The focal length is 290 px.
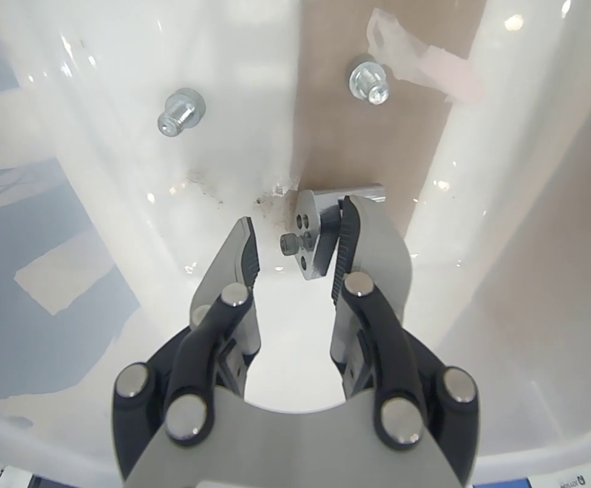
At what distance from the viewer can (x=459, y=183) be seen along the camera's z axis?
0.137 meters

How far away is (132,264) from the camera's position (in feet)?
0.539

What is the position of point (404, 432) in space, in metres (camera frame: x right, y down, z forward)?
(0.021, 0.036, 0.058)

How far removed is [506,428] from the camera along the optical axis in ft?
0.414

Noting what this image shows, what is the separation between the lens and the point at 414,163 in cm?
12.9

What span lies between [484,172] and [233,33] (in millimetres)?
124

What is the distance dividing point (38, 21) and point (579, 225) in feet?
0.749

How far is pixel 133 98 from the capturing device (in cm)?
10.2

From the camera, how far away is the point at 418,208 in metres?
0.147

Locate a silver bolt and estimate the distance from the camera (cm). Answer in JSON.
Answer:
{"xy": [179, 112], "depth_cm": 9.5}

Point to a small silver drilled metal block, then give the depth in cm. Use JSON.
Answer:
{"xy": [310, 228], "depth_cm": 12.5}

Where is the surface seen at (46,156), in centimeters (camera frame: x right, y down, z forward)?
(-9.9, -3.5, 10.8)

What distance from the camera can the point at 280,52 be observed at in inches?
3.72

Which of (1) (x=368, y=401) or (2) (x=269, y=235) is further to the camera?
(2) (x=269, y=235)

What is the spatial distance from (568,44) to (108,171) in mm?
187

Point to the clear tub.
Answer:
(562, 186)

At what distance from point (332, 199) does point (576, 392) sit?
4.90 inches

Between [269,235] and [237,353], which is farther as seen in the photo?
[269,235]

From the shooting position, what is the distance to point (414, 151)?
12.4 cm
